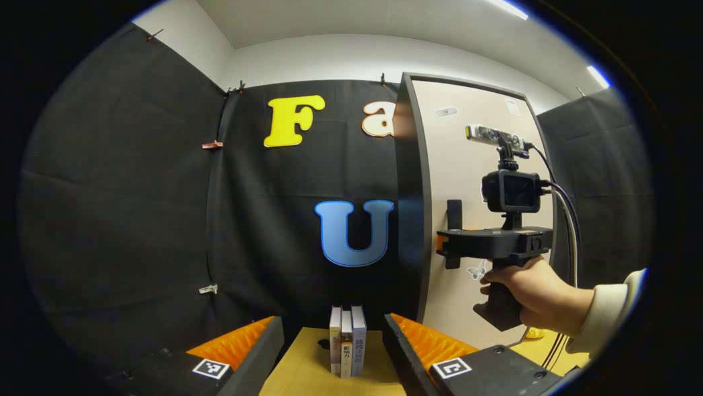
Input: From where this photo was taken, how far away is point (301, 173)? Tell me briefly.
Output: Point (301, 173) is at a depth of 85.5 centimetres.
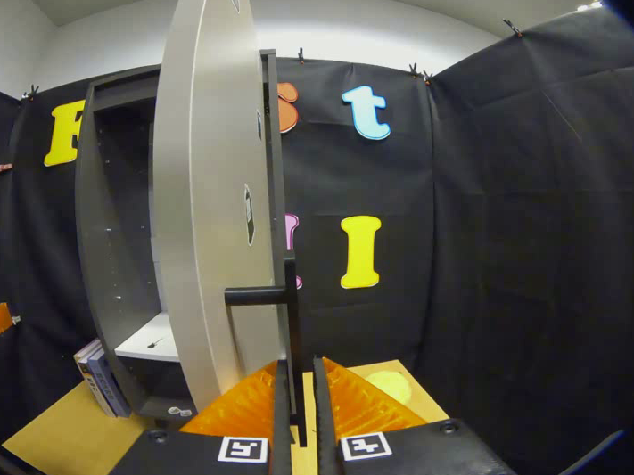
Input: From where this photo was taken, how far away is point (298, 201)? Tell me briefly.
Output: Point (298, 201) is at a depth of 96.3 centimetres.
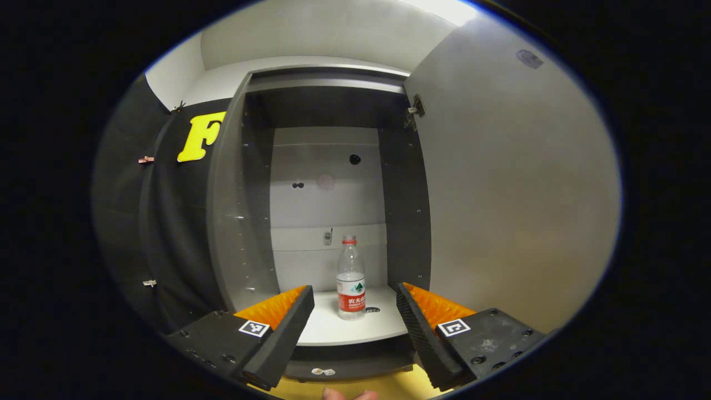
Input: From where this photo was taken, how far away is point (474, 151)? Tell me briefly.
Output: Point (474, 151) is at a depth of 18.5 centimetres.
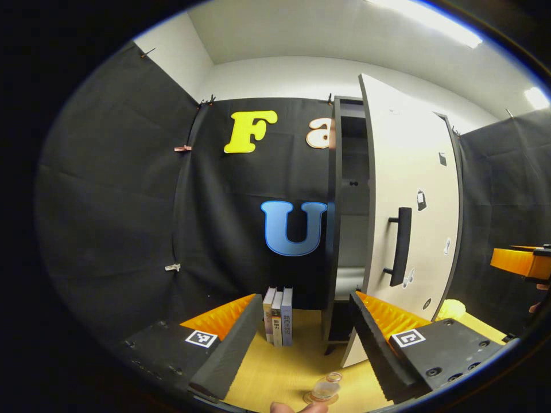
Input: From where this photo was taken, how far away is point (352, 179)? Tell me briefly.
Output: Point (352, 179) is at a depth of 69.0 centimetres.
